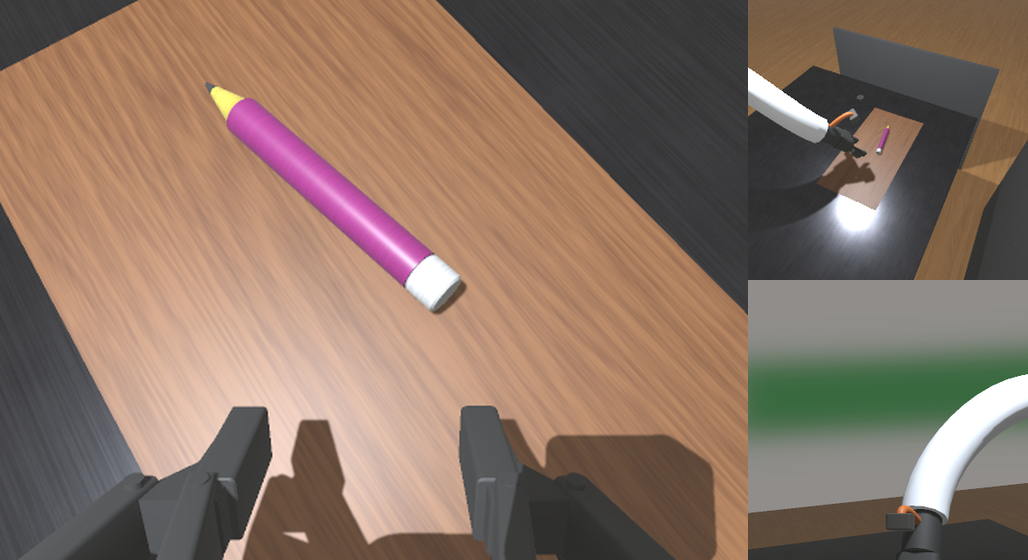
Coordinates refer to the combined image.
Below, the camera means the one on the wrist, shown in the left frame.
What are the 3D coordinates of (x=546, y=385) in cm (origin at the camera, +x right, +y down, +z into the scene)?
(6.7, 4.1, 19.3)

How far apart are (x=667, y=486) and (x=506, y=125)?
0.17 meters

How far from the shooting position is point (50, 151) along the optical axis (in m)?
0.25

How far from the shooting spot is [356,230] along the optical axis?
0.673ft

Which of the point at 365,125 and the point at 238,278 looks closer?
the point at 238,278

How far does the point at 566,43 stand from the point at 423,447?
0.671 feet

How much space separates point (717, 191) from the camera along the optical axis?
21.9cm

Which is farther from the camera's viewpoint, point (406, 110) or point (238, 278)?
point (406, 110)

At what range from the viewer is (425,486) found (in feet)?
0.60

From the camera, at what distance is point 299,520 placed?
182 mm

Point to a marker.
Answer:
(339,200)

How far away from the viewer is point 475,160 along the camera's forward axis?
0.23 metres

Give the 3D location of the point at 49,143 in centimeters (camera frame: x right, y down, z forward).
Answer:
(-15.1, -6.3, 24.9)

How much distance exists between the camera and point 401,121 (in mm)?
242

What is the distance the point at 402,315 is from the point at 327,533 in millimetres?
87

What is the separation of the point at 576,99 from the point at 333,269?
14.0cm

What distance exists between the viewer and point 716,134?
22.9 cm
